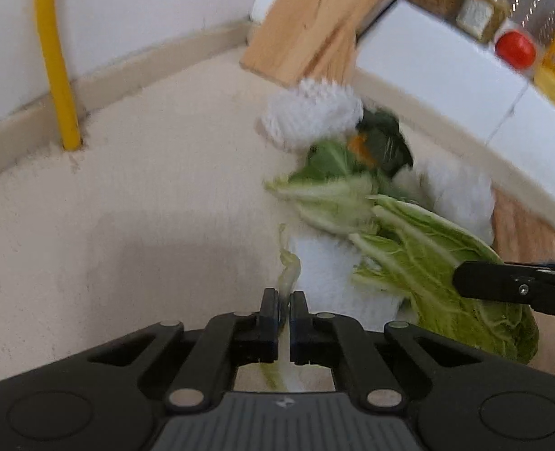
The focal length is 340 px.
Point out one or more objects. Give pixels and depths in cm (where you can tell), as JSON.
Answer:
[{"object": "thin pale leaf scrap", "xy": [289, 267]}, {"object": "broad cabbage leaf", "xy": [439, 262], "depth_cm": 16.8}, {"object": "beige counter", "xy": [123, 200], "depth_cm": 24.7}]

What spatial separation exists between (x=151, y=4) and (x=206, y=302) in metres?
0.317

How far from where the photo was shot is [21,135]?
0.739ft

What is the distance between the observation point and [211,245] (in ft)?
0.806

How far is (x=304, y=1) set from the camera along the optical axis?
34.5 cm

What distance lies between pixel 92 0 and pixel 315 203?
0.280 m

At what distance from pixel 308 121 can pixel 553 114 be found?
0.402 meters

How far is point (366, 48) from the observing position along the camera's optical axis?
1.469 ft

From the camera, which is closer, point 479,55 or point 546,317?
point 546,317

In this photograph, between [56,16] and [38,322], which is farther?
[56,16]

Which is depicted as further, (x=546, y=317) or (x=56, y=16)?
(x=546, y=317)

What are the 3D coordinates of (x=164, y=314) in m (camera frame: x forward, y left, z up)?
(0.202, 0.072, -0.057)

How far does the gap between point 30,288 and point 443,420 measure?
23.5cm

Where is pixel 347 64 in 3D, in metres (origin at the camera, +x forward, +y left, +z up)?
(0.387, -0.089, 0.205)

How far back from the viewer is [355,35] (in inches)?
14.32

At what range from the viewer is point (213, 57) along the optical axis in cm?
44.0

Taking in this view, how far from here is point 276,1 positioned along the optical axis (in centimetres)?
35.8

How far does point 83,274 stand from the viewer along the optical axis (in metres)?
0.199
